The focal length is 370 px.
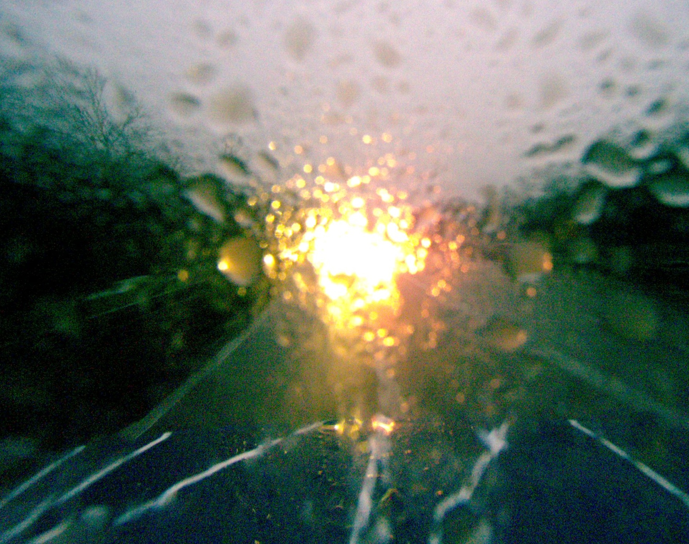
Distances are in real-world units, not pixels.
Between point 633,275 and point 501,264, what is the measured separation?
25.8 feet

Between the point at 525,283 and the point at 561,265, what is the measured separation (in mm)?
6825

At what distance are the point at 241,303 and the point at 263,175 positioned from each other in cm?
5878

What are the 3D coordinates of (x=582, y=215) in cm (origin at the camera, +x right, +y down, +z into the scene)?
(3445, -804, 4852)

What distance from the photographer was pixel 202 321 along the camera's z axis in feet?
22.7

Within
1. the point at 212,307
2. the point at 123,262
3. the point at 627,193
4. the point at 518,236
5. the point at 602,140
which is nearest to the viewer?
the point at 212,307

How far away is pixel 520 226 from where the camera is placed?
223 ft

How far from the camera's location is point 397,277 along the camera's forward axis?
13321 millimetres

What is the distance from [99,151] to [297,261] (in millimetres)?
24747

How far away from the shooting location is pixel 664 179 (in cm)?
3482

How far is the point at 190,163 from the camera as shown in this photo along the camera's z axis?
71.1 m

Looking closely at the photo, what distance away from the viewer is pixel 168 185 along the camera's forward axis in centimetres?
1882

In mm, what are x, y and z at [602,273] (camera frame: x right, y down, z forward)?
(10382, 99, 13592)

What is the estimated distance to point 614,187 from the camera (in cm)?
3947

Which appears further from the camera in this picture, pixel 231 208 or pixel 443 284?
pixel 231 208

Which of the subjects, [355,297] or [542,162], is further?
[542,162]

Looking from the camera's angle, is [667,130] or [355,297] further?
[667,130]

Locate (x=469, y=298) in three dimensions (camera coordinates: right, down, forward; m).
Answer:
(3.27, 0.67, 9.19)

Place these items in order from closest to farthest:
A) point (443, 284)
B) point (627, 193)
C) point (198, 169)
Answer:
point (443, 284) < point (627, 193) < point (198, 169)

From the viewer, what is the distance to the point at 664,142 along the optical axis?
32.2 metres

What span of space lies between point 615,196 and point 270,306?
1828 inches

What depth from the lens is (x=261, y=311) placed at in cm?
841

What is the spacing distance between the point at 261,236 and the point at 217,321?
38272 millimetres
